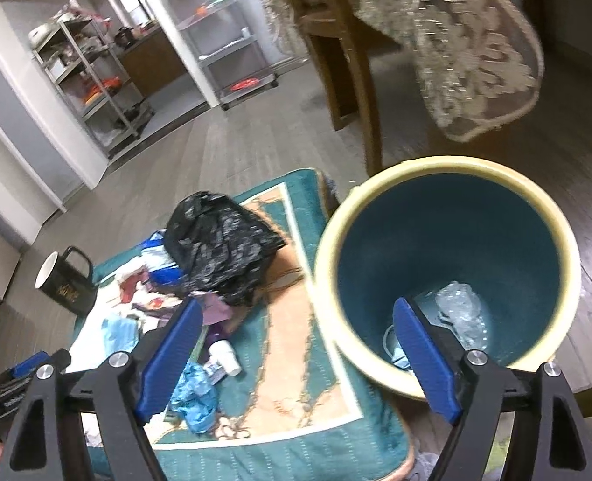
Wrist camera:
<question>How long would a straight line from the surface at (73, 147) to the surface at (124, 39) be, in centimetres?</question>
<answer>around 183.1 cm</answer>
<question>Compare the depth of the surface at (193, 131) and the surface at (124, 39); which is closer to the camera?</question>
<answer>the surface at (193, 131)</answer>
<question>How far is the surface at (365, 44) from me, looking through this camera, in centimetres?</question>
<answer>around 42.6 cm</answer>
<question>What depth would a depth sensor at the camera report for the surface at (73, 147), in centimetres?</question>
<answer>around 157.8 cm</answer>
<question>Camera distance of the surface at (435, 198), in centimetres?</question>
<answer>around 31.9 cm</answer>
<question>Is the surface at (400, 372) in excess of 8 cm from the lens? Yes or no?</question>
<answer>yes</answer>
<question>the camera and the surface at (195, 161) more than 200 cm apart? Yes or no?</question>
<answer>no</answer>
